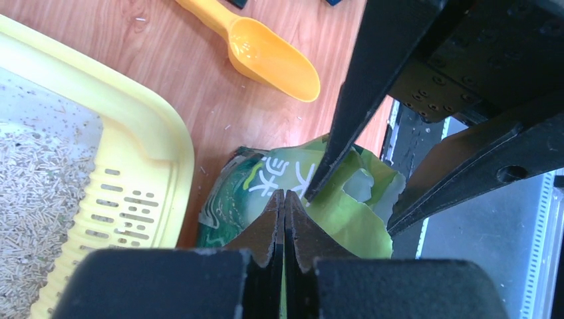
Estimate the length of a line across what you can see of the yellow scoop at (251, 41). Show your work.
Real size ~ 6.0 cm
Edges: (233, 66), (264, 25)
Size in the image = sqrt((264 - 233)**2 + (66 - 25)**2) = 51 px
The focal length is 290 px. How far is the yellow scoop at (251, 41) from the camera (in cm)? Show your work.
Depth = focal length * real size / size in the image = 290 * 6.0 / 51 = 34.1 cm
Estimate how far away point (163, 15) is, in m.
0.315
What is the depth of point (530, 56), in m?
0.090
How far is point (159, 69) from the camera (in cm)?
31.3
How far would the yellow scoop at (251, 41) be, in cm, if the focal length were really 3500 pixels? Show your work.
Depth = focal length * real size / size in the image = 3500 * 6.0 / 51 = 411.8 cm
